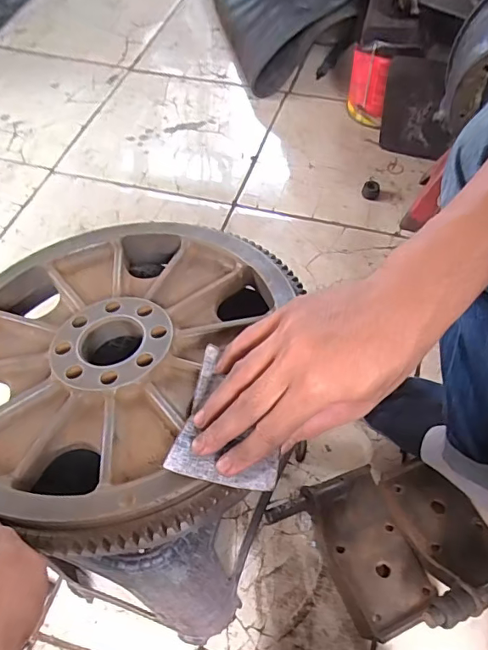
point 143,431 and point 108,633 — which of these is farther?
point 108,633

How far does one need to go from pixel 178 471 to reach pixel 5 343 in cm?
21.5

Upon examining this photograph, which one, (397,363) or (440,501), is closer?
(397,363)

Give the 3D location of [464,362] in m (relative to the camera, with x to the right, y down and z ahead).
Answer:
(0.240, 0.044, 0.507)

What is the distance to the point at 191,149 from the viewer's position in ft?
3.66

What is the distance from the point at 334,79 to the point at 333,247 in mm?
531

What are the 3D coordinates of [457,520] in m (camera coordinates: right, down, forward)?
(0.287, 0.262, 0.588)

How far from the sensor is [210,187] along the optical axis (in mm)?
1043

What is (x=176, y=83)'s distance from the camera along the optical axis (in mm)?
1266

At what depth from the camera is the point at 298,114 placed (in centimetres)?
119.7

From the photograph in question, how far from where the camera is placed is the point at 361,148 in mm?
1109

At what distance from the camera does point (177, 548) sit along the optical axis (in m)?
0.33

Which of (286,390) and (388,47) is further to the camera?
(388,47)

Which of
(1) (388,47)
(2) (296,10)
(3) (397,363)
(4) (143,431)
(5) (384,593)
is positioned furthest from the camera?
(2) (296,10)

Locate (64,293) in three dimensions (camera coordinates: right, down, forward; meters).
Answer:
(-0.158, -0.023, 0.448)

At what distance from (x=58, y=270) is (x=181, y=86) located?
92.6cm

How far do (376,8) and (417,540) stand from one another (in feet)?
3.12

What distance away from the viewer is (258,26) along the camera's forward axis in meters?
1.18

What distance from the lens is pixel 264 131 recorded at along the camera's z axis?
1.19 metres

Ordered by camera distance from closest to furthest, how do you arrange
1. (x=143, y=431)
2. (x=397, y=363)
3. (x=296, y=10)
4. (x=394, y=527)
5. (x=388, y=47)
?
(x=397, y=363)
(x=143, y=431)
(x=394, y=527)
(x=388, y=47)
(x=296, y=10)

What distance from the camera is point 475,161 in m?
0.39

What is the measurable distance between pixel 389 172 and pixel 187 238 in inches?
28.59

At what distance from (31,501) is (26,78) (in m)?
1.23
